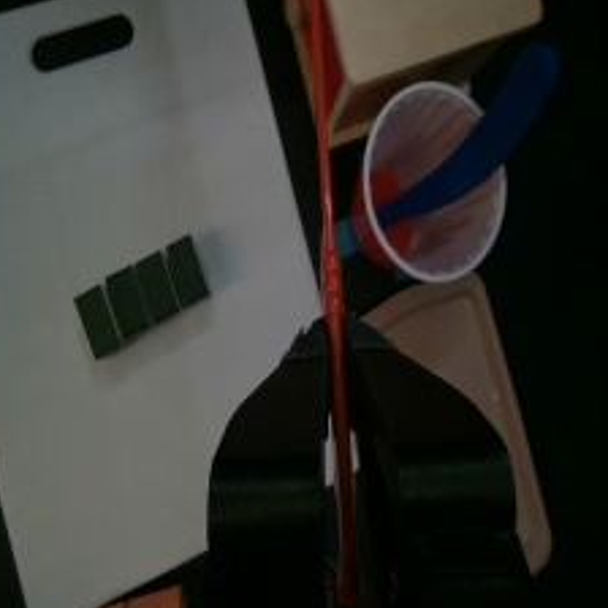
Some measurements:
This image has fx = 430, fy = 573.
Question: What's the straight distance from the sushi roll at 142,302 over to the point at 145,541, in metres?
Answer: 0.130

Question: Say the depth of the sushi roll at 142,302. Report lengths in metres.
Answer: 0.296

Question: The point at 44,579 is how far from the camera, in metres?
Answer: 0.301

Question: How far into the scene is the point at 17,55, counting from the camera, in metres?
Answer: 0.311

Question: Given 0.6 m, is the point at 147,332 nearer the camera than that? Answer yes or no.
Answer: Yes

Question: camera to the point at 42,199 distance pls
Report lengths in metres.
Answer: 0.310

